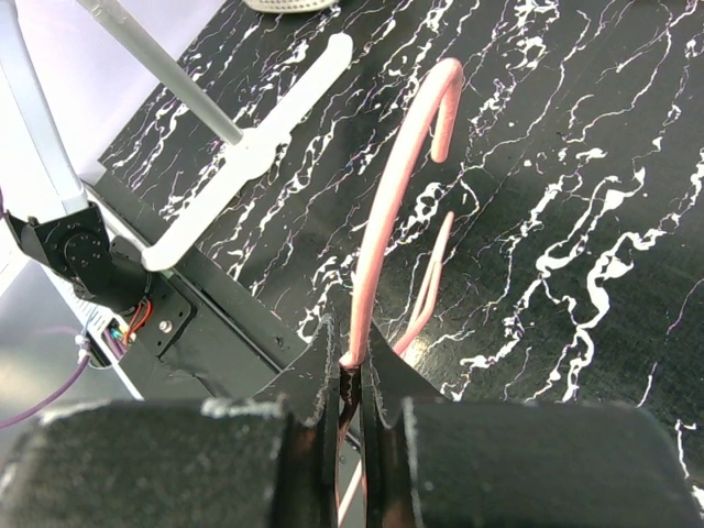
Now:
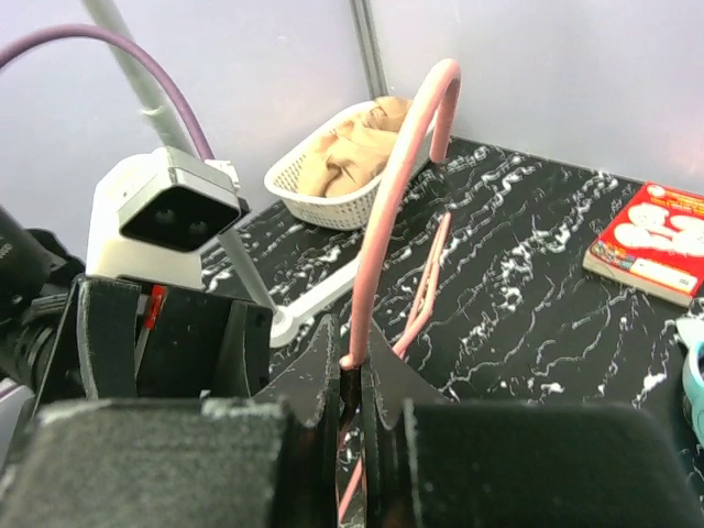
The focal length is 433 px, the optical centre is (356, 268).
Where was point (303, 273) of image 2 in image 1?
[269, 85]
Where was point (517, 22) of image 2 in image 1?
out of view
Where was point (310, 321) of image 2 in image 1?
[287, 140]
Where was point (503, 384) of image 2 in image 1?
[527, 164]
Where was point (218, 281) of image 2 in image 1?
[177, 118]
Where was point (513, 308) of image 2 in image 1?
[534, 66]
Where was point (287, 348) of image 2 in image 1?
[267, 176]
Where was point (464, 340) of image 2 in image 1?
[474, 121]
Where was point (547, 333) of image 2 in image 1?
[581, 89]
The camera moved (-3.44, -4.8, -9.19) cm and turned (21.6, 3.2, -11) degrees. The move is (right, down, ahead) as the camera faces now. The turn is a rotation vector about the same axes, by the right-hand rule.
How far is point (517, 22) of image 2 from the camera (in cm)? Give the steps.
In image 1: out of view, so can't triangulate
Estimated depth ~ 68.0 cm
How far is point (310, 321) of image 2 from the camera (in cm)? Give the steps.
In image 1: (287, 140)
Lens distortion: small
Corrected for the turn = (287, 140) rotated by (-21.6, -3.2, 11) degrees = (275, 293)
Disparity in x = 275 - 310 = -35 px
Pixels from centre = 275 - 356 = -81 px
Depth = (focal length * move right - pixels from centre * move ahead) / disparity = (433 * (-3.44) - (-81) * (-9.19)) / (-35) = (-1489.52 - 744.39) / (-35) = -2233.91 / (-35) = 63.8 cm
